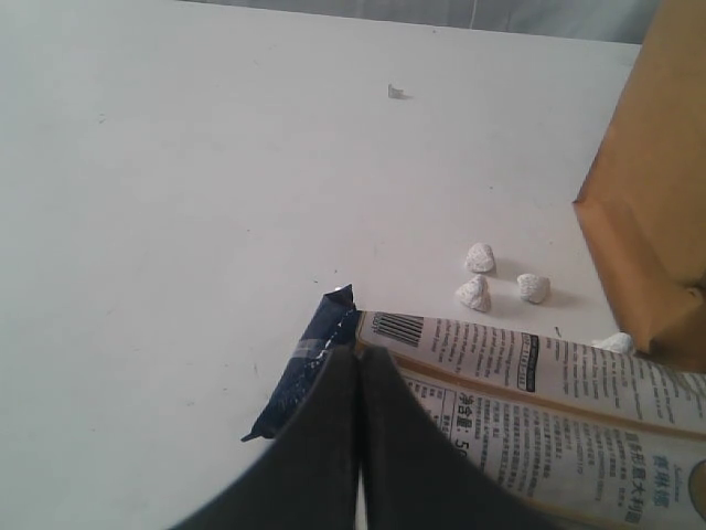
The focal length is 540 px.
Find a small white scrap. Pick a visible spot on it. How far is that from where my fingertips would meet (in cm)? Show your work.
Where the fingertips would meet: at (358, 385), depth ~ 12.0 cm
Small white scrap: at (535, 287), depth ~ 31.7 cm
Ahead = object depth - fingertip depth = 31.7 - 12.0 = 19.7 cm
Right of the fingertips ~ 10.5 cm
Down from the fingertips ~ -0.5 cm
Distance = sqrt(ahead**2 + right**2 + down**2) = sqrt(19.7**2 + 10.5**2 + (-0.5)**2) = 22.3 cm
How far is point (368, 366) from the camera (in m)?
0.104
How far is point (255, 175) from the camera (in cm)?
40.4
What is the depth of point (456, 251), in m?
0.351
